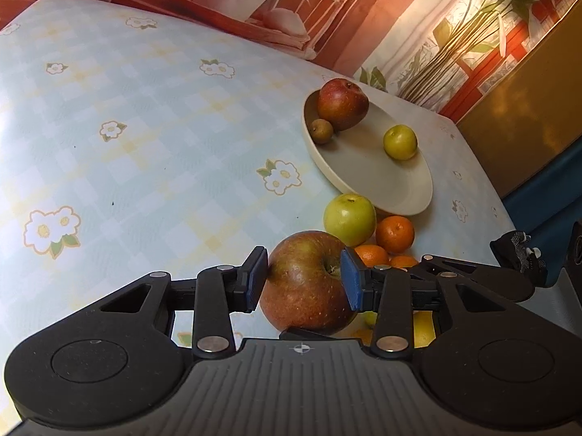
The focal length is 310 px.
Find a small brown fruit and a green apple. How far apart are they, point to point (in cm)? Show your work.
Small brown fruit: pixel (322, 130), depth ≈ 33.1 cm
Green apple: pixel (349, 219), depth ≈ 24.9 cm
Difference in the image plane ≈ 8.9 cm
Depth difference = 33.1 - 24.9 = 8.2 cm
Distance = √(difference in the image plane² + depth difference²) = √(8.9² + 8.2²) = 12.1 cm
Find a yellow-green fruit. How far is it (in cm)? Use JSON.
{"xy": [400, 142], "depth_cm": 38.4}
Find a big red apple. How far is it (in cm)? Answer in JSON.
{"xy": [307, 284], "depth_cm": 14.1}
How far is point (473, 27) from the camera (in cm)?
56.3
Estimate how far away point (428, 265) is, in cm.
19.9
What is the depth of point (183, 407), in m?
0.040
